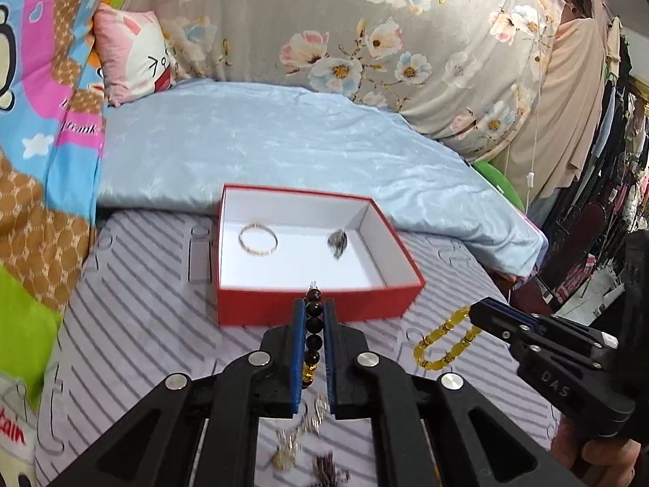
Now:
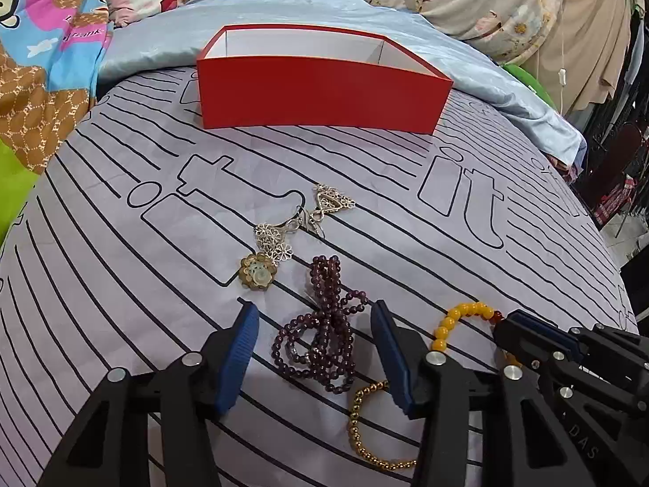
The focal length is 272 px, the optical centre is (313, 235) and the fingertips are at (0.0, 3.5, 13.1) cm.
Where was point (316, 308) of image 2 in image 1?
[319, 478]
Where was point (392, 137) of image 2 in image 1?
[368, 330]
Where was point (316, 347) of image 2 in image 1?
out of view
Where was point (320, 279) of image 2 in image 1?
[322, 466]
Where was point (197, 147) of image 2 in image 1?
[217, 352]
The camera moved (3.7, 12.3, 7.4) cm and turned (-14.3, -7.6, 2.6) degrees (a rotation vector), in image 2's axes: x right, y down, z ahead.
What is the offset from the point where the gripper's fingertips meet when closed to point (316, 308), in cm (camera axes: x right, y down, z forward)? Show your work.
In image 1: (319, 478)
Lens distortion: too large to triangulate
Depth ≈ 13.2 cm
Right of the camera = (x − centre x) × depth ÷ focal length = (316 − 313) × 13.2 ÷ 272 = 0.1 cm
Down from the camera = (y − centre y) × depth ÷ focal length = (308 − 235) × 13.2 ÷ 272 = 3.5 cm
From the fingertips = (right, down, depth) − fingertips = (0.1, 3.5, 13.2) − (0.0, 3.5, 13.1) = (0.1, 0.0, 0.1) cm
Would the fingertips close on that exact spot? yes
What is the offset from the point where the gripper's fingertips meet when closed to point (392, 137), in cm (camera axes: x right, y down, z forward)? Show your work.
In image 1: (368, 330)
Lens distortion: too large to triangulate
Depth ≈ 23.6 cm
Right of the camera ≈ 7.4 cm
Down from the camera ≈ -9.2 cm
From the fingertips = (right, down, depth) − fingertips = (7.4, -9.2, 23.6) − (0.0, 3.5, 13.1) = (7.4, -12.7, 10.5) cm
Would the fingertips close on that exact spot? no
